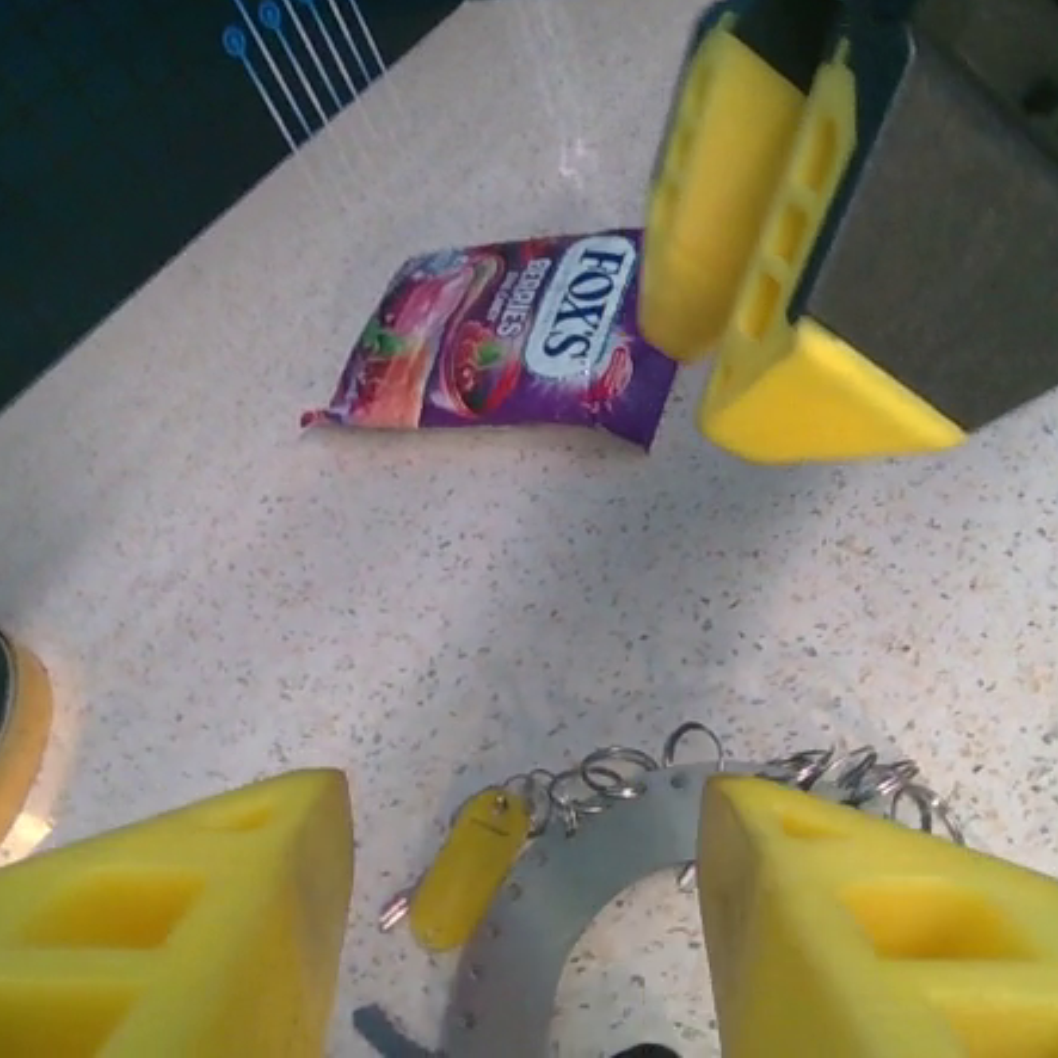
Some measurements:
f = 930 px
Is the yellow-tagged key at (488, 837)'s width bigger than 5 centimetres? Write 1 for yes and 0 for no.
0

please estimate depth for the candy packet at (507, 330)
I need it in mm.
400 millimetres.

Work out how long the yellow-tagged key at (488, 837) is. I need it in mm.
50 millimetres.

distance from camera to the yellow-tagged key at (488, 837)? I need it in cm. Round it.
28 centimetres.

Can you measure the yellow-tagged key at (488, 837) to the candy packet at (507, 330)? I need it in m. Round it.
0.21 metres.

